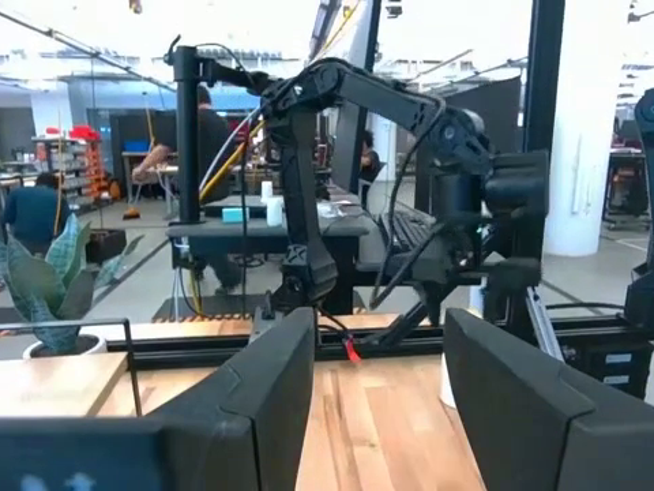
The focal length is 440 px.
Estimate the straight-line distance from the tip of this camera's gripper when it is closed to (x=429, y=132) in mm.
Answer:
446

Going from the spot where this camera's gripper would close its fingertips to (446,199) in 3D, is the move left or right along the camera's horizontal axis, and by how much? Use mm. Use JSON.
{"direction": "right", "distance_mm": 130}

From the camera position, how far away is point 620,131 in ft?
14.952

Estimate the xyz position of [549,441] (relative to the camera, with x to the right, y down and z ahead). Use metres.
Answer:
(0.031, 0.027, 0.060)

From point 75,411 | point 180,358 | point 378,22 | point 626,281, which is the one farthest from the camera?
point 626,281

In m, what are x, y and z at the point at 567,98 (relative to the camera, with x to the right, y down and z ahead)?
(2.008, -1.221, 3.606)

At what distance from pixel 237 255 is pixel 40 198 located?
3311mm

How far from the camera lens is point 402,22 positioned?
4.400 m

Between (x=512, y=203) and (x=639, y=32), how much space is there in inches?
197.05

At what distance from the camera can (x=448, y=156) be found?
50.8 cm

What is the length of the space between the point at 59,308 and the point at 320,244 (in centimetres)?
35.3

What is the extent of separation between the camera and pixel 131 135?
4821 mm

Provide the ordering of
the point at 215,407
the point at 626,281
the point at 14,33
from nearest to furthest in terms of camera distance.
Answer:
1. the point at 215,407
2. the point at 626,281
3. the point at 14,33

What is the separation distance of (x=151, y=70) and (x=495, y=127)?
11.605 feet

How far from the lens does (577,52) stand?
3519 mm

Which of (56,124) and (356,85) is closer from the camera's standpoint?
(356,85)

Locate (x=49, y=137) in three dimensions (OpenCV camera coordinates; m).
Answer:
(-2.774, -1.085, 4.484)

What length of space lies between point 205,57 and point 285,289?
1.955 feet

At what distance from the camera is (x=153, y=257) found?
4422 mm

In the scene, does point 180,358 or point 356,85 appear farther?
point 180,358

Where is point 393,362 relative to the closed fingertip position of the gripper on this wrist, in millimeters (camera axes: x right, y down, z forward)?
(89, 160, 571)

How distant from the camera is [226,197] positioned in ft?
3.859

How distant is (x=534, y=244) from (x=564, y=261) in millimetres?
3732

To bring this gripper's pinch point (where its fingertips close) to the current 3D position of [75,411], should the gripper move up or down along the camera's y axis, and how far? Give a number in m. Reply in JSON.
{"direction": "down", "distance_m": 0.100}

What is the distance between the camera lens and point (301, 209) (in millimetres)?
647

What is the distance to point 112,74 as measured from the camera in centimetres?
468.7

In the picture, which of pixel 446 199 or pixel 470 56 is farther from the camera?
pixel 470 56
